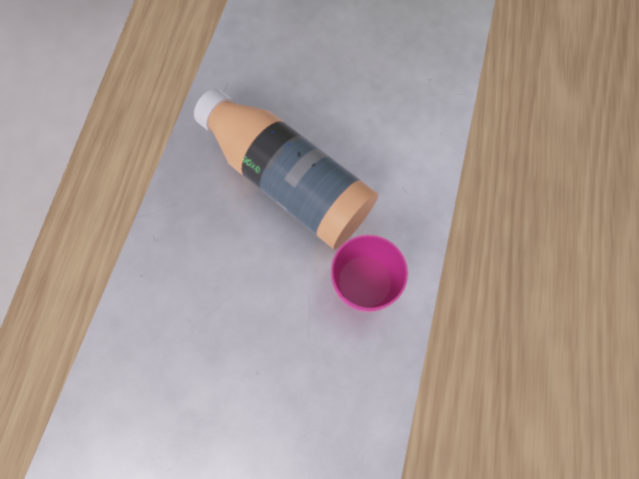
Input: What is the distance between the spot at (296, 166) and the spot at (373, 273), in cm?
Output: 9.4
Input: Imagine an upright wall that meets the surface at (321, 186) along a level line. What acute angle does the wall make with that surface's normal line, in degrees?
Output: 7
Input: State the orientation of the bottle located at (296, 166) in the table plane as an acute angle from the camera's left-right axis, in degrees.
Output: 41
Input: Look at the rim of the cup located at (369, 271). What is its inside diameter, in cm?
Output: 4.7
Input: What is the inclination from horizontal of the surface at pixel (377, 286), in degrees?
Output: 0
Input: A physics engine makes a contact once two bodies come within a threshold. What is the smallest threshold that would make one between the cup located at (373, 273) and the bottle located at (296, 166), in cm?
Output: 0.5
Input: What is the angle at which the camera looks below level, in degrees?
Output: 73
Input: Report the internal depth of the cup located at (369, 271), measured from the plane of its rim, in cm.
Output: 3.2
